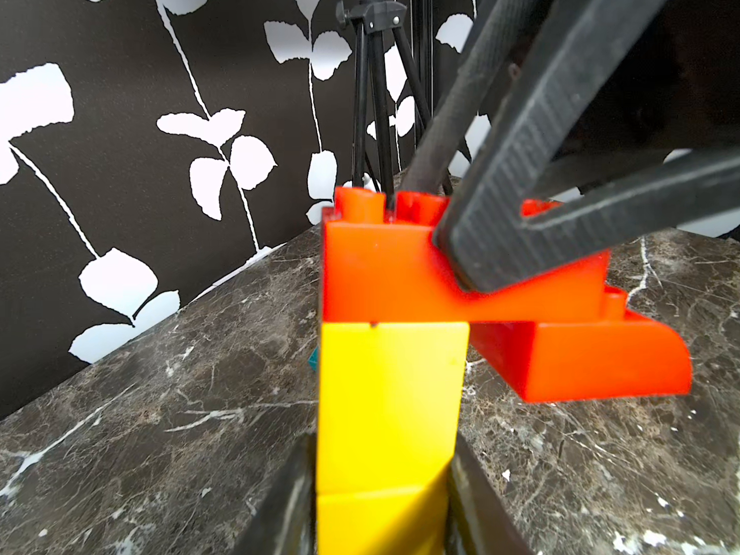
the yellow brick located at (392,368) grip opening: 3.0 cm
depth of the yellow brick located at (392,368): 7.1 cm
